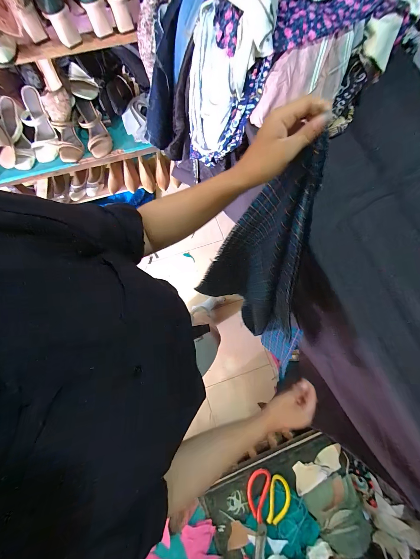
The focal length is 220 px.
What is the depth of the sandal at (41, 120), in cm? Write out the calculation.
Endpoints: (24, 85), (52, 161)
Actual size: about 28.4 cm
Apparent size = sqrt((52 - 24)^2 + (161 - 85)^2) = 81 px
Depth = focal length * actual size / apparent size = 220 * 28.4 / 81 = 77.1 cm
